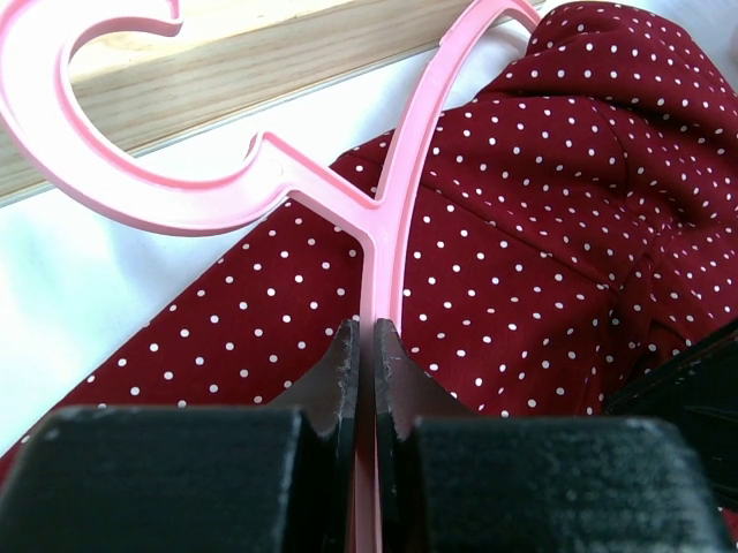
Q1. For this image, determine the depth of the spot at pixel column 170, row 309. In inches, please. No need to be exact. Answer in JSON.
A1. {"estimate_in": 7}

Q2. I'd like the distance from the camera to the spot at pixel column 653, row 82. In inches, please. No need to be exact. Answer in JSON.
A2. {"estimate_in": 8}

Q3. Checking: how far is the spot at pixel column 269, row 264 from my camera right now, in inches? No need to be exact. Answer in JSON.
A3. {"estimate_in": 7}

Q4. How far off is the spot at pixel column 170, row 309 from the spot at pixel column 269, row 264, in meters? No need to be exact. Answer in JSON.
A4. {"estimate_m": 0.04}

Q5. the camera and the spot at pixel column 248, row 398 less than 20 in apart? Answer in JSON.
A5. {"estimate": true}

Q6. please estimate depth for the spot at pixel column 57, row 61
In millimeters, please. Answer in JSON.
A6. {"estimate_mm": 118}

